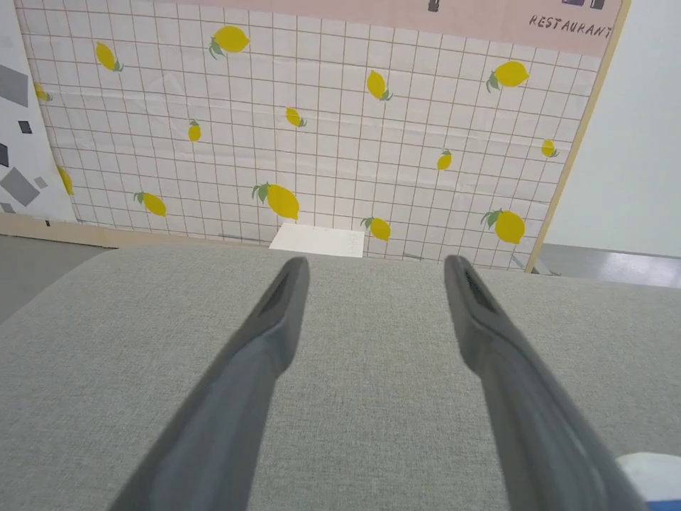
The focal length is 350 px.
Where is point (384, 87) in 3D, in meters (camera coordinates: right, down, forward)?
(0.093, -0.361, 0.722)

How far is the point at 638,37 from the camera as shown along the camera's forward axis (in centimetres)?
75.1

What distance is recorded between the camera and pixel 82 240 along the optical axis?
3.332ft

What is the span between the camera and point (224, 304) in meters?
0.314

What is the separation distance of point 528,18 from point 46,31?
1.000 m

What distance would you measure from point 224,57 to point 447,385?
76.9cm

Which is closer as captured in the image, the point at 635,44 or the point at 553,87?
the point at 553,87

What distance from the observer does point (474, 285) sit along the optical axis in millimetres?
94

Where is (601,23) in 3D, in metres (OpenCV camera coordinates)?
(0.519, -0.463, 0.619)

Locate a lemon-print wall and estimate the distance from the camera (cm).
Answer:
[335,106], 75.3 cm

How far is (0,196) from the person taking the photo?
3.140 feet

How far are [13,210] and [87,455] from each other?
1121mm

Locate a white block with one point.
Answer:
(318, 240)

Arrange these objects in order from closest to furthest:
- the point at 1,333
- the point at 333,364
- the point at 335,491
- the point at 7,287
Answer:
1. the point at 335,491
2. the point at 333,364
3. the point at 1,333
4. the point at 7,287

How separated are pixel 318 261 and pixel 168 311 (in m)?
0.157

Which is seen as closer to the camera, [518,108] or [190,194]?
[518,108]

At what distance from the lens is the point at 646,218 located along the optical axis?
0.988 meters

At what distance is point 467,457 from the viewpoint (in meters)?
0.201

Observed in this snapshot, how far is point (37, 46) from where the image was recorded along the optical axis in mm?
736
